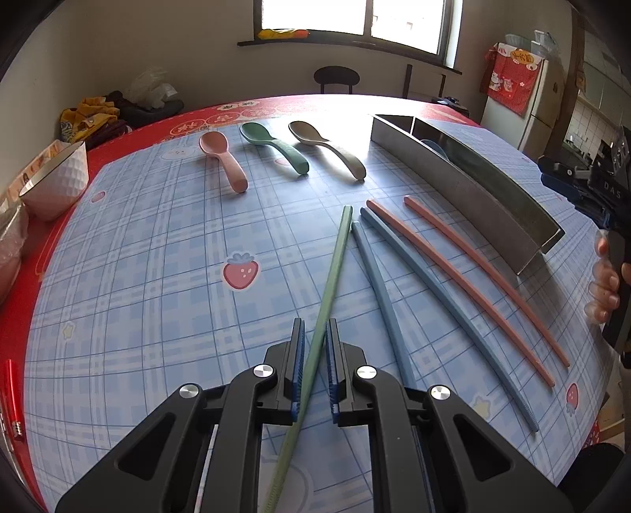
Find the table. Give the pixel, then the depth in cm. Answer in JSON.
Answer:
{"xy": [138, 276], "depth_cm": 15.0}

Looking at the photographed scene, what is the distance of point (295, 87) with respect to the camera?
1056 millimetres

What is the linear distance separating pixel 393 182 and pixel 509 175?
28.5cm

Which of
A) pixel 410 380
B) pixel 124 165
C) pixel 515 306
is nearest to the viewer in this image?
pixel 410 380

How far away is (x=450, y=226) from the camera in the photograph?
0.198 metres

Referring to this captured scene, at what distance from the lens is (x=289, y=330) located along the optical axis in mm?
133

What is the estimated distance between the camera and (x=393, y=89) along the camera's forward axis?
1.204 meters

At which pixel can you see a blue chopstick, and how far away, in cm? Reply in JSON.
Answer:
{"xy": [383, 299], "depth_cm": 14.1}

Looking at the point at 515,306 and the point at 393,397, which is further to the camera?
the point at 515,306

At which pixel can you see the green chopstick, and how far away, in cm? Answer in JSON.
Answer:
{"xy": [332, 276], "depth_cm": 15.7}

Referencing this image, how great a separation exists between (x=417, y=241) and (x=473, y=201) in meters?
0.084

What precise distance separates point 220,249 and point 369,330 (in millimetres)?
118

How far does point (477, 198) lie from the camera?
0.184m

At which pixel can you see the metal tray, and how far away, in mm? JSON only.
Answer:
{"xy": [465, 186], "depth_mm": 192}

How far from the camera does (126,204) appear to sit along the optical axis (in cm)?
21.1

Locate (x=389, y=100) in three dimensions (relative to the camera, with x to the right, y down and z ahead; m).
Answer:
(0.215, -0.455, 0.549)

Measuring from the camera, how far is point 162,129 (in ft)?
1.257

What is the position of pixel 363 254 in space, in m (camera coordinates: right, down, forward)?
(0.035, -0.006, 0.167)

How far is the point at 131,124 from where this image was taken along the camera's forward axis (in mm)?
616

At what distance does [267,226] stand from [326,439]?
15.2cm

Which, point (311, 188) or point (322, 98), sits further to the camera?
point (322, 98)
